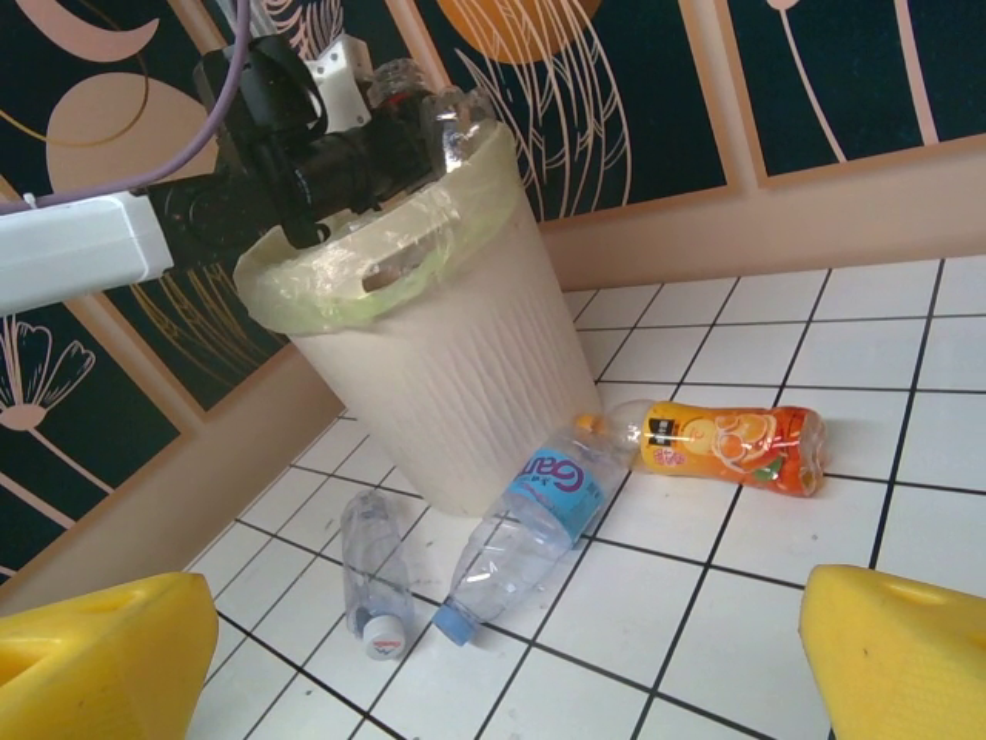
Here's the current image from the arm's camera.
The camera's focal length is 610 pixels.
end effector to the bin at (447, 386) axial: 14.6 inches
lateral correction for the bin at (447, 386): left
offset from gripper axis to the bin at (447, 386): left 1.6 inches, down 6.1 inches
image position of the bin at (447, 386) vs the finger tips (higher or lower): higher
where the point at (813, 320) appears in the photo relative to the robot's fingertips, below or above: above
